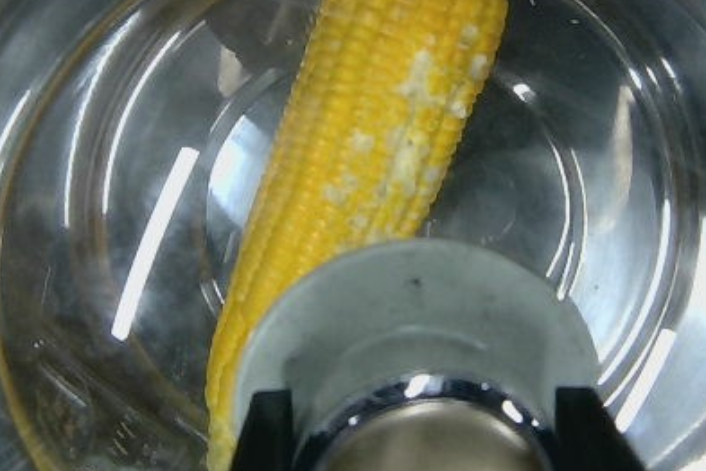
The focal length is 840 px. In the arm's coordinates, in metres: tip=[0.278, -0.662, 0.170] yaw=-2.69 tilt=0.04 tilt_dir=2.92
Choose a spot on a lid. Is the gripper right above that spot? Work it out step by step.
Lid: at (690, 150)
Going straight down, the gripper lands at: (422, 434)
Gap right in the image: about 0.084 m
Gap up in the image: about 0.040 m
Image right, in the arm's axes = (cos(yaw), sin(yaw)) = (cos(-2.69), sin(-2.69)) = (-0.900, -0.436)
Image up, in the arm's axes = (-sin(yaw), cos(yaw)) = (0.436, -0.900)
Move = gap right * image right + gap up * image up = 0.084 * (-0.900, -0.436) + 0.040 * (0.436, -0.900) = (-0.058, -0.073) m
Goal = tip + move = (0.278, -0.662) + (-0.058, -0.073) = (0.220, -0.735) m
Length of the move = sqrt((-0.058)^2 + (-0.073)^2) = 0.093 m
Lined up (within 0.02 m)? 0.093 >= 0.02, so no
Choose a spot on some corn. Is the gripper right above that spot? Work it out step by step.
Corn: at (412, 17)
Going straight down, the gripper lands at: (422, 434)
Gap right in the image: about 0.005 m
Gap up in the image: about 0.079 m
Image right, in the arm's axes = (cos(yaw), sin(yaw)) = (cos(-2.69), sin(-2.69)) = (-0.900, -0.436)
Image up, in the arm's axes = (-sin(yaw), cos(yaw)) = (0.436, -0.900)
Move = gap right * image right + gap up * image up = 0.005 * (-0.900, -0.436) + 0.079 * (0.436, -0.900) = (0.030, -0.073) m
Goal = tip + move = (0.278, -0.662) + (0.030, -0.073) = (0.308, -0.735) m
Length of the move = sqrt(0.030^2 + (-0.073)^2) = 0.079 m
Lined up (within 0.02 m)? 0.079 >= 0.02, so no
